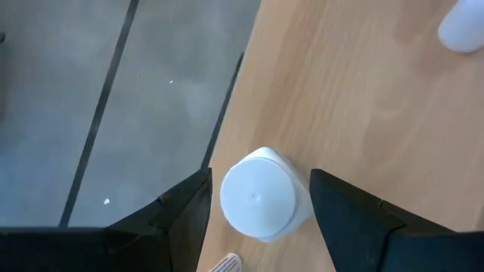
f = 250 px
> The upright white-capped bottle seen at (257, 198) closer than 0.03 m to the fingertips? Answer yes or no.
Yes.
